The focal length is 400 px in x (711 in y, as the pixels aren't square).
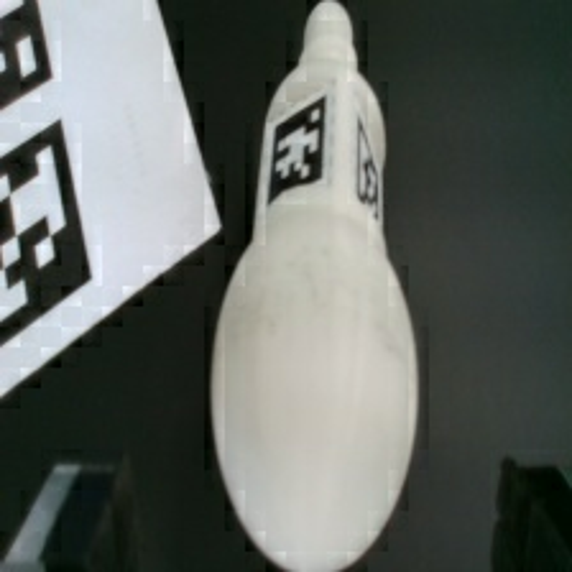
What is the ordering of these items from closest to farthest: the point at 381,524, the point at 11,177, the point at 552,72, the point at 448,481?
the point at 381,524, the point at 448,481, the point at 11,177, the point at 552,72

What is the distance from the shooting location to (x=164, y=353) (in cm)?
15.4

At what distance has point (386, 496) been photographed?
0.099 m

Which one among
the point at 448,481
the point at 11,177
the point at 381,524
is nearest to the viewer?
the point at 381,524

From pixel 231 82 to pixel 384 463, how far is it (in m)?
0.125

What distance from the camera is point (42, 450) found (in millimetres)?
144

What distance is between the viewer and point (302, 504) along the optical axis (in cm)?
9.5

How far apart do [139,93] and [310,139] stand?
9.3cm

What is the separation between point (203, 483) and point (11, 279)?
89 mm

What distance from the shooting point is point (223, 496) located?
0.470ft

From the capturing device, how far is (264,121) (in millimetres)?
180

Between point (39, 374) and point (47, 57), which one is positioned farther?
point (47, 57)

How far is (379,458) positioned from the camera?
0.314ft

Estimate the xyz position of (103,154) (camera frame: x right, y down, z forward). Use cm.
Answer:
(-7.9, -3.0, 17.2)

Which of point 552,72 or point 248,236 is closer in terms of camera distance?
point 248,236

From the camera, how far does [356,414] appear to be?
0.093 m

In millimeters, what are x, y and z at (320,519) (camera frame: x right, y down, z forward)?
(7, 32, 96)

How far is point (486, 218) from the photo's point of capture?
172mm

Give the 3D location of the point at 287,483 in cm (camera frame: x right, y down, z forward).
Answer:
(-0.1, 2.7, 9.6)

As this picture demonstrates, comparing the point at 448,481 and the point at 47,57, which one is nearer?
the point at 448,481

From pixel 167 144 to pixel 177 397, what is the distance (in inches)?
2.50

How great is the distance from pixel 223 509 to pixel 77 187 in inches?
3.81
